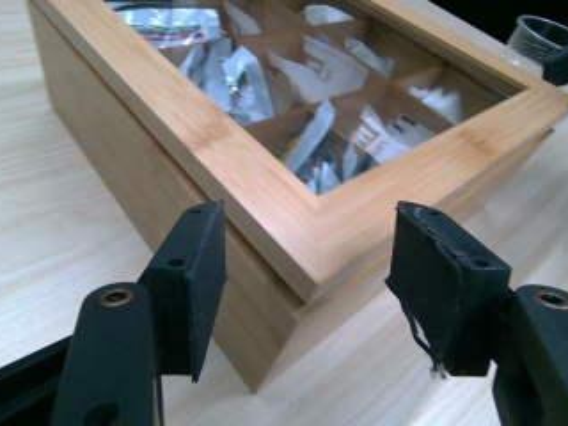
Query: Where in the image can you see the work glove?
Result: I'd need a view that shows the work glove, and this one doesn't.
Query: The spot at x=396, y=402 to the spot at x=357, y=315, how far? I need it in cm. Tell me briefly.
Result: From the spot at x=396, y=402 to the spot at x=357, y=315 it is 4.5 centimetres.
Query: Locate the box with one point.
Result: x=169, y=114
